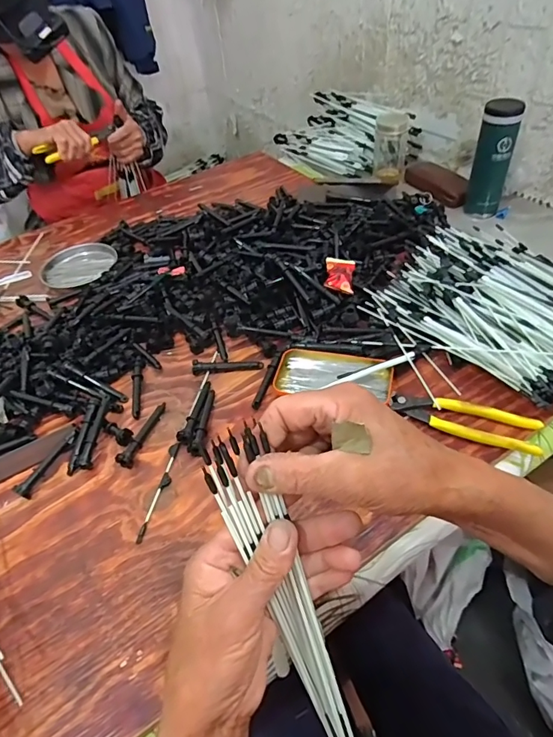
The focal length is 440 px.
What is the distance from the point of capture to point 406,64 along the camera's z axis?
1.001 metres

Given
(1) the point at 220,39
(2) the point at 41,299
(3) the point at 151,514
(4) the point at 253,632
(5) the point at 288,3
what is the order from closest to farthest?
(4) the point at 253,632 → (3) the point at 151,514 → (2) the point at 41,299 → (5) the point at 288,3 → (1) the point at 220,39

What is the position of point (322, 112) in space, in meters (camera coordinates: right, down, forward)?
(0.122, -0.680, 1.177)

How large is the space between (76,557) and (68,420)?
193 mm

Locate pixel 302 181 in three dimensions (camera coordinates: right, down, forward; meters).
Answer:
(0.059, -0.422, 0.997)

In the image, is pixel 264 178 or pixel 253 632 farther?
pixel 264 178

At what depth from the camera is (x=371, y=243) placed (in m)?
0.755

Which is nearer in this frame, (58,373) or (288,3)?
(58,373)

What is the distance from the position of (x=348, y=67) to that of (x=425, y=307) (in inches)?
34.22

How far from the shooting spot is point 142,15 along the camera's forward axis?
1.479 metres

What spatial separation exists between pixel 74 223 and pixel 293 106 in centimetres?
84.2

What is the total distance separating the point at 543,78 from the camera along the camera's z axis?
78.6cm

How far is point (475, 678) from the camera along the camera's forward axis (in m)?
1.023

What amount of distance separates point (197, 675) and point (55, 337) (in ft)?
1.789

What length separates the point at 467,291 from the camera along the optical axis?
1.966ft

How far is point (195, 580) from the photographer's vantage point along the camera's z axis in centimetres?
26.6

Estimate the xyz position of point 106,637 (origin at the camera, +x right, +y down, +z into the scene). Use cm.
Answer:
(-15.5, 24.5, 40.2)

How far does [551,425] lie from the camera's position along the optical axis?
536 millimetres

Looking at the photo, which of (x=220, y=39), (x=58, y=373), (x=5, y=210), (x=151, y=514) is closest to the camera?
(x=151, y=514)

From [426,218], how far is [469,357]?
15.44 inches

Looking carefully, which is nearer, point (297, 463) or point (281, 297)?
point (297, 463)

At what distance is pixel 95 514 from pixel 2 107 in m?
1.078

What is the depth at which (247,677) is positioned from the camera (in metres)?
0.246
